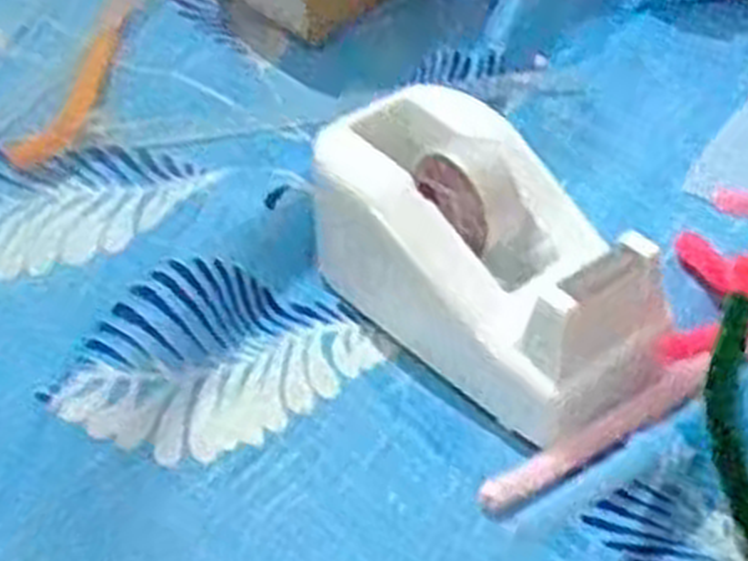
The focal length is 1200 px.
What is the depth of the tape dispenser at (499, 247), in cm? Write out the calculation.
Edges: (326, 125), (637, 390)
Real size ≈ 10.8 cm
Apparent size = sqrt((637 - 326)^2 + (390 - 125)^2) = 409 px
Depth = focal length * real size / apparent size = 1200 * 10.8 / 409 = 31.7 cm
